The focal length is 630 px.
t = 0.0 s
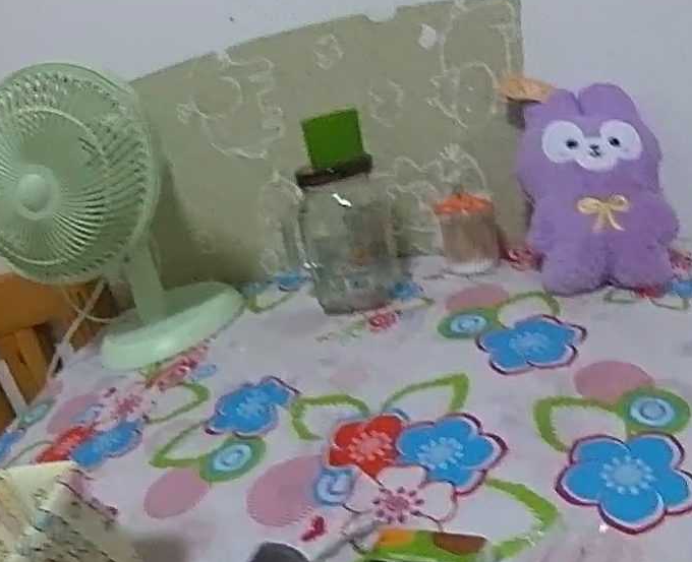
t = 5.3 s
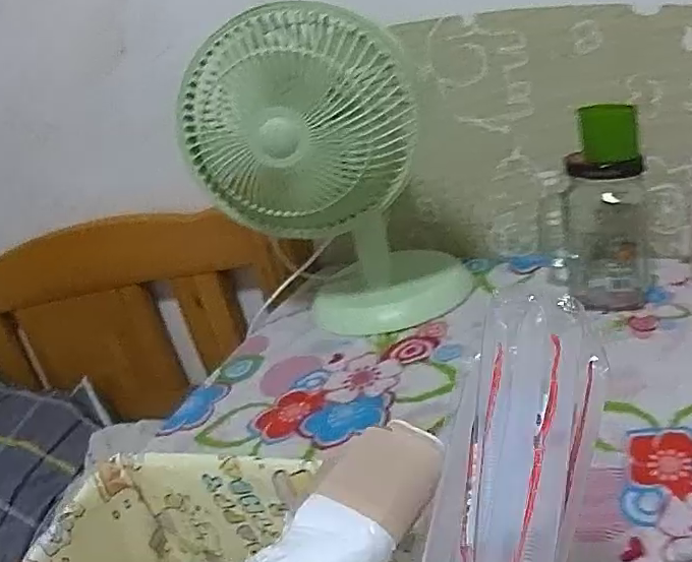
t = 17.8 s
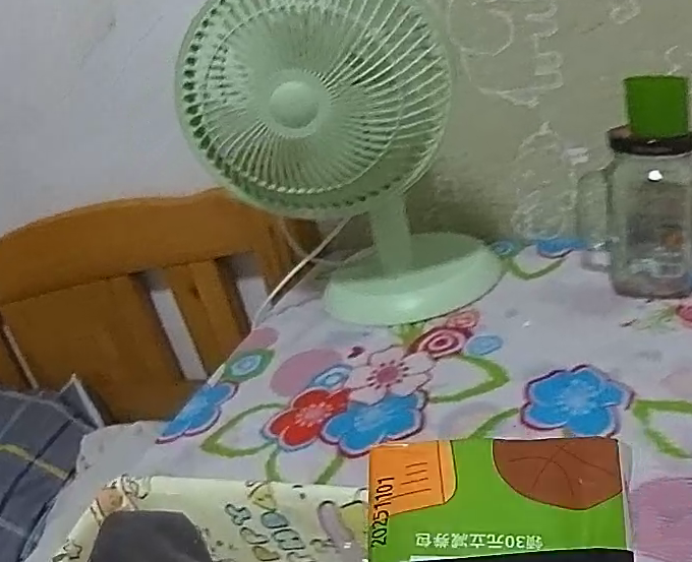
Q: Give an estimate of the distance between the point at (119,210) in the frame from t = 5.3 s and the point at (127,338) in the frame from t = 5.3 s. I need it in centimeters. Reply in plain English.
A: Around 21.4 centimeters.
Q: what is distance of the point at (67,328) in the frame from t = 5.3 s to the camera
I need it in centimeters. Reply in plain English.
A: That's 106.1 centimeters.
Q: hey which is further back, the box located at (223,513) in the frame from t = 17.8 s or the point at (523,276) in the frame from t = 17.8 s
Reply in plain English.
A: the point at (523,276) in the frame from t = 17.8 s
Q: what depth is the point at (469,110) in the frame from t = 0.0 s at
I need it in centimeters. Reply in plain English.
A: The depth is 64.5 centimeters.
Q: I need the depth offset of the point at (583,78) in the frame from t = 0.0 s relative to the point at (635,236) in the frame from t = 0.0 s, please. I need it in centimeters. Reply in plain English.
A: My estimate is 9.7 centimeters.
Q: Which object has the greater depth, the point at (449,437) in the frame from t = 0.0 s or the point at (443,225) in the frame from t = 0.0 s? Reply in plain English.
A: The point at (443,225) in the frame from t = 0.0 s, it's more distant.
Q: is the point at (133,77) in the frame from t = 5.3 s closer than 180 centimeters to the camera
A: Yes.
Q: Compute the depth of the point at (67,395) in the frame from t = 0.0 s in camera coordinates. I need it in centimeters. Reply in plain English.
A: Estimated at 61.8 centimeters.
